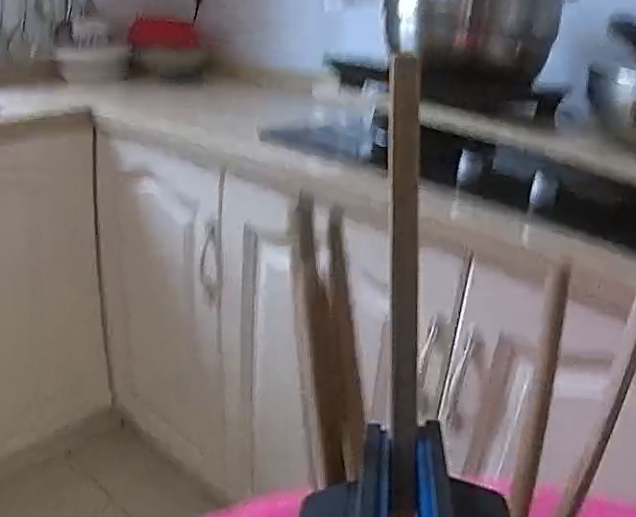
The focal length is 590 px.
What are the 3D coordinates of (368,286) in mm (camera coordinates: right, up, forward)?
(61, -34, 720)

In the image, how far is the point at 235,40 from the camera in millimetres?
1585

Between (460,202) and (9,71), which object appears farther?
(9,71)

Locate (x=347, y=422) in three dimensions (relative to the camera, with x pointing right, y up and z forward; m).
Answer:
(0.007, -0.043, 0.153)

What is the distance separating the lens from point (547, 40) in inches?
31.24

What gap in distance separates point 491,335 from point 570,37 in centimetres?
68.8

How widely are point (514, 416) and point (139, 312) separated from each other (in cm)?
77.5

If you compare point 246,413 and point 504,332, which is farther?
point 246,413

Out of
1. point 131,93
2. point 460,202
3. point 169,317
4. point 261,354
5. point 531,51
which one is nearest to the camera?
point 460,202

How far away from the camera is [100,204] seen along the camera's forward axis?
3.714ft

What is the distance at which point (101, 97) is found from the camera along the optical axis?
1.166 m

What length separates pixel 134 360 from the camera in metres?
1.216

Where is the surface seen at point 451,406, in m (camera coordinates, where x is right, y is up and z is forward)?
(0.157, -0.176, 0.676)

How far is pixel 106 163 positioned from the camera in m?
1.076

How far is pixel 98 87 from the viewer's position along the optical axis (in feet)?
4.240

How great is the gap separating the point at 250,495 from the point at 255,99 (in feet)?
2.591

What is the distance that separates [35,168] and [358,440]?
103.3 cm

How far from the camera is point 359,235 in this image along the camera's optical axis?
70.7 cm

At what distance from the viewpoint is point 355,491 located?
97 millimetres

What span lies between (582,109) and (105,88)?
3.372 ft

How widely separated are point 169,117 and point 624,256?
2.473ft

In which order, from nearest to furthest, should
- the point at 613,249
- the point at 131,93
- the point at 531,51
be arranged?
the point at 613,249
the point at 531,51
the point at 131,93

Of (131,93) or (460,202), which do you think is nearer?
(460,202)
